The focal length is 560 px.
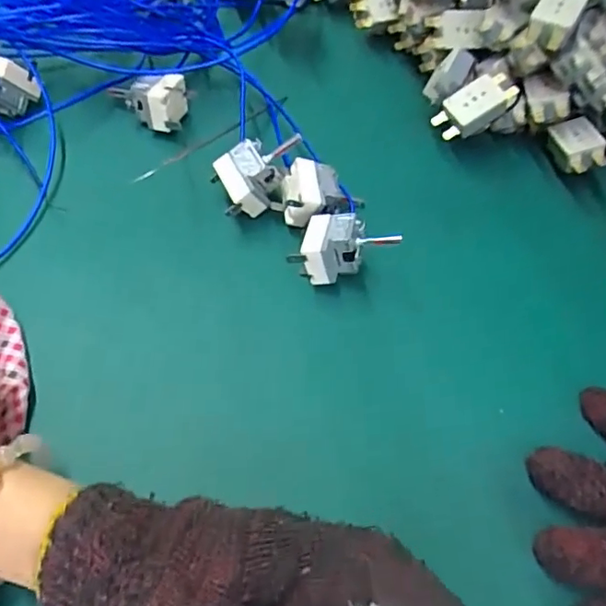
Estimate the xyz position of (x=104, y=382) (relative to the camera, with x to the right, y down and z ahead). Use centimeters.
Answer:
(-13.8, 5.5, 38.6)

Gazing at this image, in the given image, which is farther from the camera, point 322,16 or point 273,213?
point 322,16

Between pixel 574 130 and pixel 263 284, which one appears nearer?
pixel 263 284

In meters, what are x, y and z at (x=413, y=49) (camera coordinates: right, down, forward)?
(0.093, -0.215, 0.473)

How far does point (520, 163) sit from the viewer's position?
42.7 cm

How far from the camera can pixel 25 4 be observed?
1.254 feet

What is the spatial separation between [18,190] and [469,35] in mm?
357

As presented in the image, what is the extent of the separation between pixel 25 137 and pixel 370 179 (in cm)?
26.0

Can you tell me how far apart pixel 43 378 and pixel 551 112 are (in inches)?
15.90

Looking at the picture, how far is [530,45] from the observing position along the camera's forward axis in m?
0.397

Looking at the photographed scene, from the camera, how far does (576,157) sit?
1.298 ft

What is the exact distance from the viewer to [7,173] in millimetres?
385

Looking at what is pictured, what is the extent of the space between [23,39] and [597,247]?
434mm

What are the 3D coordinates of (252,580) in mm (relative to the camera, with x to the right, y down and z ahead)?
(-17, 97, 194)

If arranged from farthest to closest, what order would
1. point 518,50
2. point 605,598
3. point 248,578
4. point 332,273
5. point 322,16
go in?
point 322,16
point 518,50
point 332,273
point 605,598
point 248,578

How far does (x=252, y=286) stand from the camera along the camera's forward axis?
376 millimetres

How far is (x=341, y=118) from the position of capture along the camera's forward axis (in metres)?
0.478

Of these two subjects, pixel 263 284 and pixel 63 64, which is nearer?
pixel 263 284

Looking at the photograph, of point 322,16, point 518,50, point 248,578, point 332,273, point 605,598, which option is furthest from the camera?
point 322,16

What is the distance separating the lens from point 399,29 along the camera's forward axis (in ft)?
1.587

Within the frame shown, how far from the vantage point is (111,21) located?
1.286 feet

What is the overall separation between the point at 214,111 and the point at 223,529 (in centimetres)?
32.6

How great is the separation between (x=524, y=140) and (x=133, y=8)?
0.308 meters
